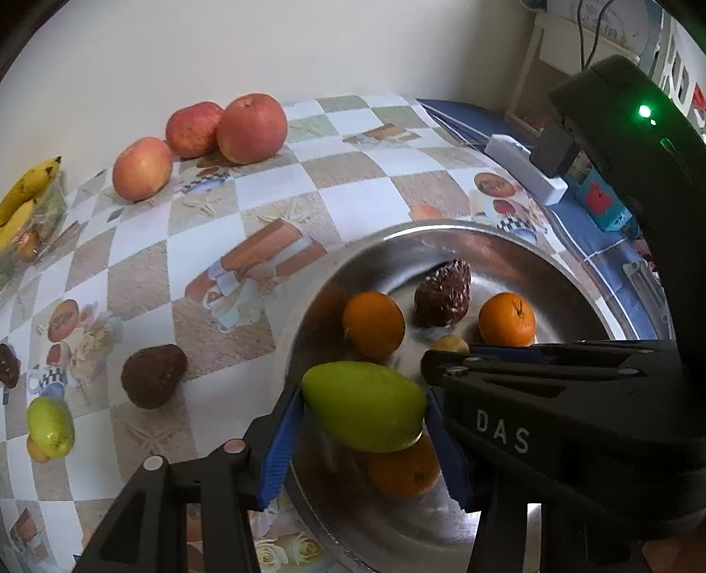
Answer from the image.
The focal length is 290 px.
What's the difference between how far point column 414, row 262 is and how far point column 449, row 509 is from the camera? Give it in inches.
3.0 inches

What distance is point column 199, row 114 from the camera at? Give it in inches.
10.1 inches

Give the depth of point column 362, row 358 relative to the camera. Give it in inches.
6.5 inches

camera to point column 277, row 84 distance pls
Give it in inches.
13.6 inches

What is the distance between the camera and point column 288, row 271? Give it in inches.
7.7 inches

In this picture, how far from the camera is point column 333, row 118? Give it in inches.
13.6 inches

